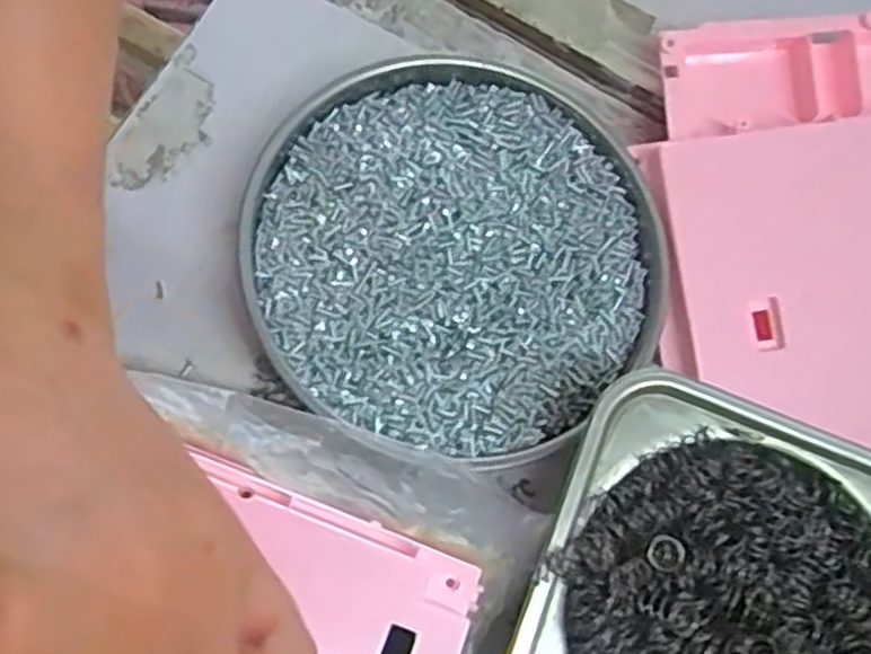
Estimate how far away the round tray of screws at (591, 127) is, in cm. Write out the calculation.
Opposite edges: (236, 262), (669, 262)
Physical span ≈ 14.0 cm
Span in pixels = 669 − 236 = 433 px
Focal length ≈ 900 px
Distance from the camera = focal length × physical span ÷ span in pixels = 900 × 14.0 ÷ 433 = 29.1 cm
